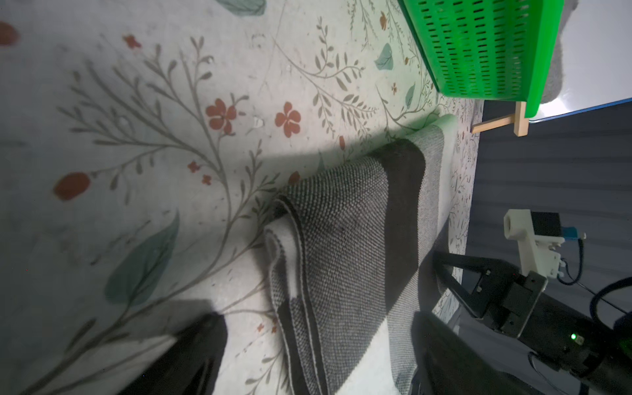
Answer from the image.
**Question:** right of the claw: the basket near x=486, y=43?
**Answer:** Yes

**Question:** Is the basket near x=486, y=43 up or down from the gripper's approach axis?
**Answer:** up

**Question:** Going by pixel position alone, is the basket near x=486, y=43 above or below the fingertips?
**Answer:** Above

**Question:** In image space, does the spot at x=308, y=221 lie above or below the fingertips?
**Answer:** Above

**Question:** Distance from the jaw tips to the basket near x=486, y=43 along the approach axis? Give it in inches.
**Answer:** 6.3

